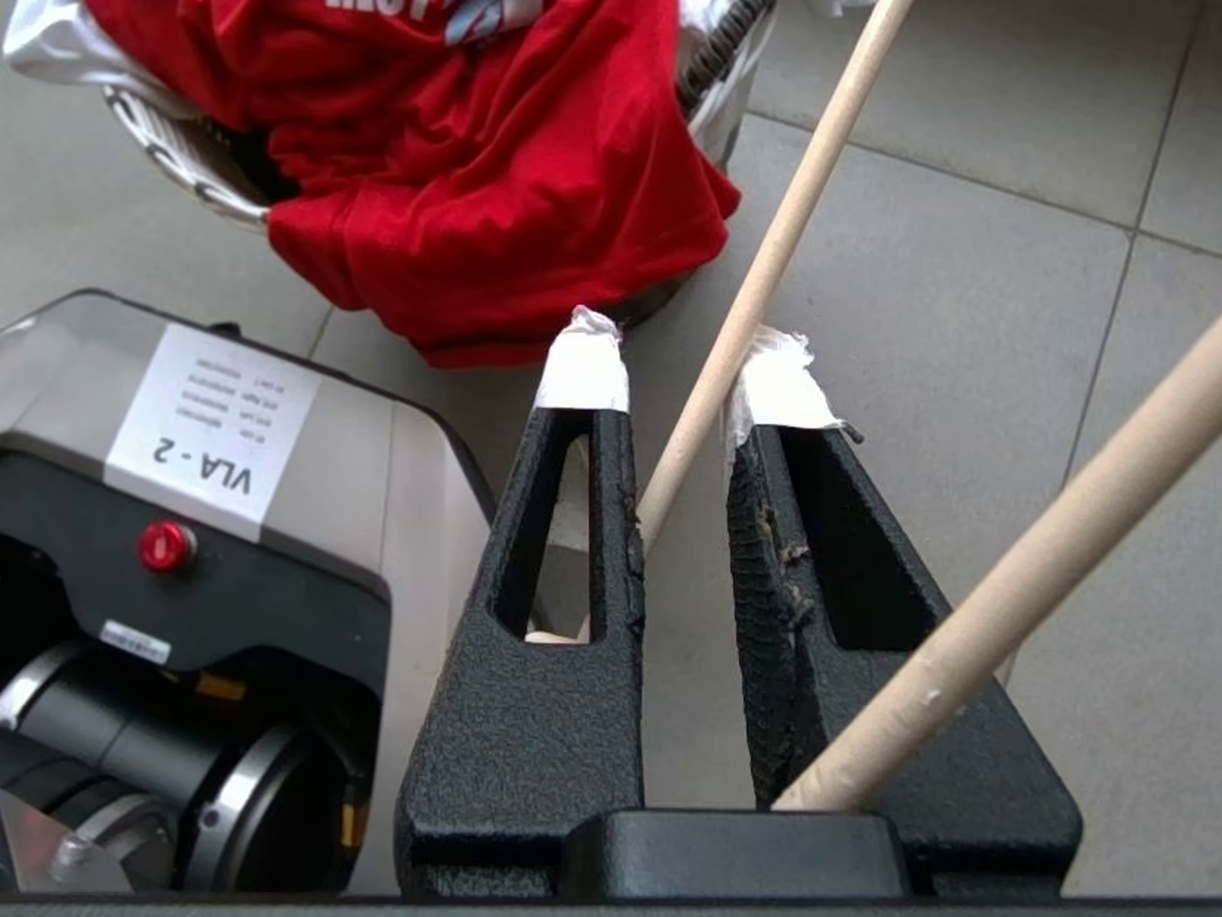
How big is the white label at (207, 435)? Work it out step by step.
Real size: about 8.6 cm
Endpoints: (186, 494), (240, 346)
Apparent size = sqrt((240 - 186)^2 + (494 - 346)^2) = 158 px
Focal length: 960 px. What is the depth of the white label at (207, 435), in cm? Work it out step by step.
Depth = focal length * real size / apparent size = 960 * 8.6 / 158 = 52.3 cm
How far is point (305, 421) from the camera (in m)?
0.524
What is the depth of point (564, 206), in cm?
43.1
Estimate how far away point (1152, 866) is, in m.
0.652
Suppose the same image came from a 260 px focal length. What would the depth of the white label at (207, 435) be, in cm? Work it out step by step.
Depth = focal length * real size / apparent size = 260 * 8.6 / 158 = 14.2 cm
